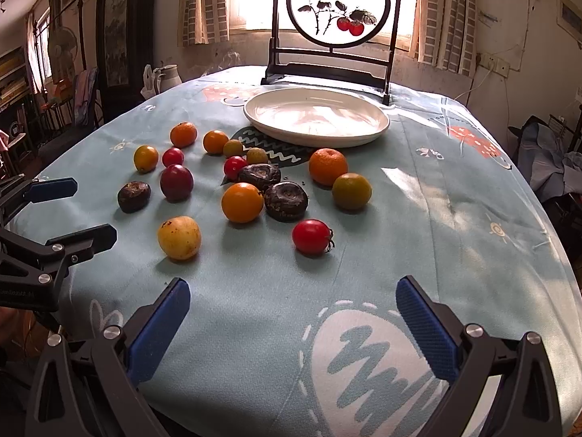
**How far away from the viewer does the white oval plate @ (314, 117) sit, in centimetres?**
44.0 cm

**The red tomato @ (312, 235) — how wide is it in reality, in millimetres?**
34 mm

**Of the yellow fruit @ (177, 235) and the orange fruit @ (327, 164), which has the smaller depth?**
the yellow fruit

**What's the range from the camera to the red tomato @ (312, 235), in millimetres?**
199 mm

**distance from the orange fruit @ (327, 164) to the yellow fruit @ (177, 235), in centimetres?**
17.3 cm

